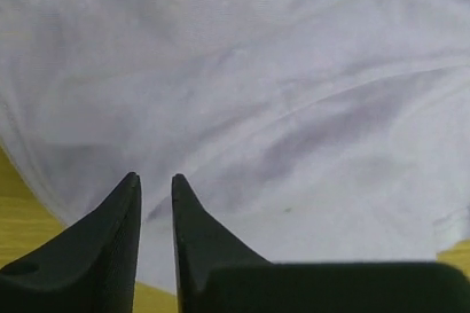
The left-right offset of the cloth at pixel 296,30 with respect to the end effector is 5.8 centimetres right.
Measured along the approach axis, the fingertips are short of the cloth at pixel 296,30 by 7.0 centimetres.
